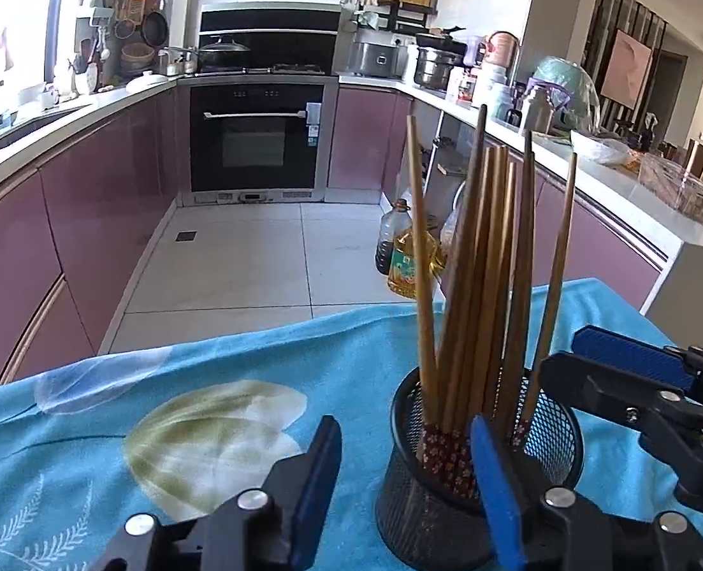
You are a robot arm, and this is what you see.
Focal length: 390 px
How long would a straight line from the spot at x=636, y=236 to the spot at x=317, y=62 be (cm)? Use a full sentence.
Measured point to point, the spot at x=636, y=236 and the spot at x=317, y=62 are 225 centimetres apart.
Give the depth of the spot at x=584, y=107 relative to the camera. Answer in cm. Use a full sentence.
The depth of the spot at x=584, y=107 is 125 centimetres.
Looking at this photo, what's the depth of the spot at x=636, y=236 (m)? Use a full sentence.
Looking through the camera, the spot at x=636, y=236 is about 0.57 metres away.
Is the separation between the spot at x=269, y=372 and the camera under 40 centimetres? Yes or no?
Yes
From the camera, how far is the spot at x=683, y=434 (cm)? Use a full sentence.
The z-distance from the camera to the spot at x=683, y=434 is 7 centimetres.
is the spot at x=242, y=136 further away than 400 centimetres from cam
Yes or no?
No
